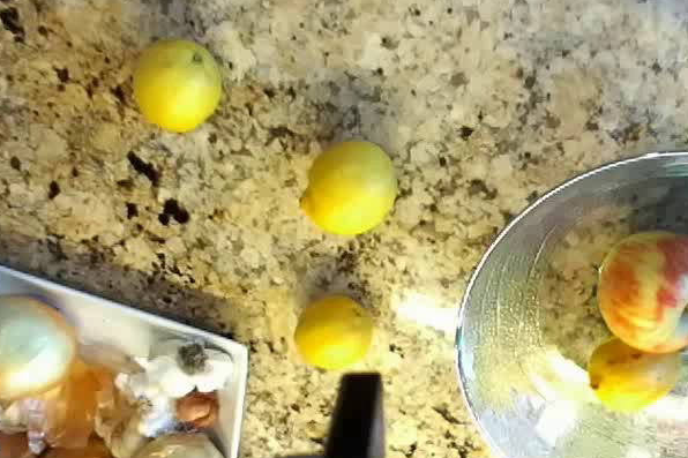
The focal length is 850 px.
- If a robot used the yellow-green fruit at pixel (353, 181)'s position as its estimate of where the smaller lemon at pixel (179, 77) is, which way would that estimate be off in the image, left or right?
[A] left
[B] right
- B
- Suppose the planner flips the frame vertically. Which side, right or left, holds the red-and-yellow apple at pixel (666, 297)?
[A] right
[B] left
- A
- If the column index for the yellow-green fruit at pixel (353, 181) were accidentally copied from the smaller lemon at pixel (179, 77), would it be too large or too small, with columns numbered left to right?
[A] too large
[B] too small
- B
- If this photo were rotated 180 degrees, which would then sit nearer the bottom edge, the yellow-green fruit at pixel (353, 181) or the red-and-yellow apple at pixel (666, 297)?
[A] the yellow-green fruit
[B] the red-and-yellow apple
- A
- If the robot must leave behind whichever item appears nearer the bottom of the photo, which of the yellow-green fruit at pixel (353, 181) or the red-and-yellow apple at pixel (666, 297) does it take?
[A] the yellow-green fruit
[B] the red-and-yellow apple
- A
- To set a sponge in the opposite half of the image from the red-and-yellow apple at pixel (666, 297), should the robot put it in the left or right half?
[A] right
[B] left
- B
